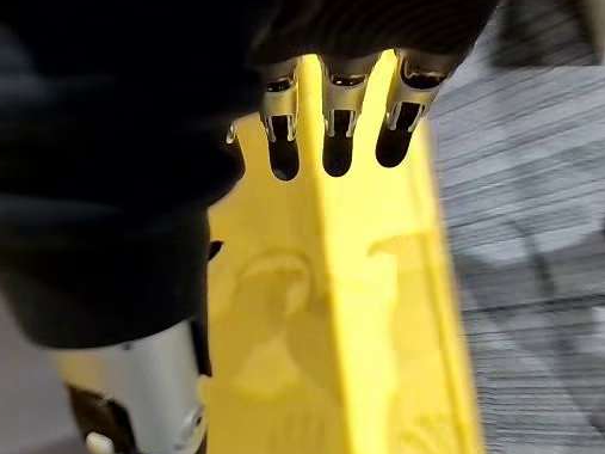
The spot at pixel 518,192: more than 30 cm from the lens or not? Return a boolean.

true

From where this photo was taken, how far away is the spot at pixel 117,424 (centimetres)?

6.9

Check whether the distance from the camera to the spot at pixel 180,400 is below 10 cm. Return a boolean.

true

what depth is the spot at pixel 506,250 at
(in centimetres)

56.6

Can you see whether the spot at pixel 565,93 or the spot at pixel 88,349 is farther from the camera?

spot at pixel 565,93

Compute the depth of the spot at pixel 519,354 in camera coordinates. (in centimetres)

54.5

